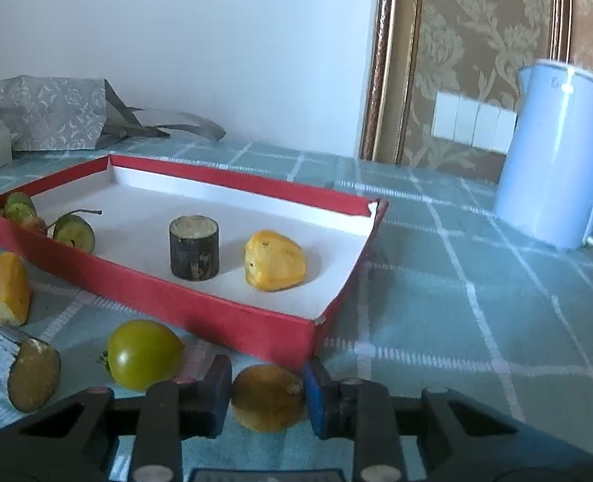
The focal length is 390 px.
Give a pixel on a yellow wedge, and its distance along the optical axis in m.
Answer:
(10,289), 0.185 m

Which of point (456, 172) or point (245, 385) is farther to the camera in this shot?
point (456, 172)

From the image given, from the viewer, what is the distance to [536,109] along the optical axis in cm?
41.8

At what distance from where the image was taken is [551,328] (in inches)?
10.02

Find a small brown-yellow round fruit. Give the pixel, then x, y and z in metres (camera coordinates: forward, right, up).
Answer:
(265, 398), at (0.123, -0.010, -0.053)

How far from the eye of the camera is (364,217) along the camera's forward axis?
347 millimetres

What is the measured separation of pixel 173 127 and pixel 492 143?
606 millimetres

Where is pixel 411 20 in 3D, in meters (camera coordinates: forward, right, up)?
(0.612, 0.216, 0.406)

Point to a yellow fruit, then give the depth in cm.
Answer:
(273, 261), 25.4 cm

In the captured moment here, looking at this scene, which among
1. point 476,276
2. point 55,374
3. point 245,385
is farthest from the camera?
point 476,276

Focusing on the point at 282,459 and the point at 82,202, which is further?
the point at 82,202

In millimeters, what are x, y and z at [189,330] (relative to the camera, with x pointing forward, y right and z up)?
(208, -60, -50)

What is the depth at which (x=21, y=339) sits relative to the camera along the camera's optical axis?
0.138 metres

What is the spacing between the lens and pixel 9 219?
0.877ft

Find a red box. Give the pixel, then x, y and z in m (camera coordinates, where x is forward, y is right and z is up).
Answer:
[154, 293], at (0.203, -0.078, -0.028)

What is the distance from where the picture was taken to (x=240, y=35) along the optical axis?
74.0 centimetres

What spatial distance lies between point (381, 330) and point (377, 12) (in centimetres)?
61.0

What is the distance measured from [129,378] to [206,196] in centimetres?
25.7

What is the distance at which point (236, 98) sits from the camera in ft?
2.612

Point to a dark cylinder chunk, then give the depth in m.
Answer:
(193, 246), 0.247 m

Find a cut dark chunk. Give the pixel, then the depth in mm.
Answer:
(17, 374), 128 mm

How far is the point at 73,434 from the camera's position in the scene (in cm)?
5.9

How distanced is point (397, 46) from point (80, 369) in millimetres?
696
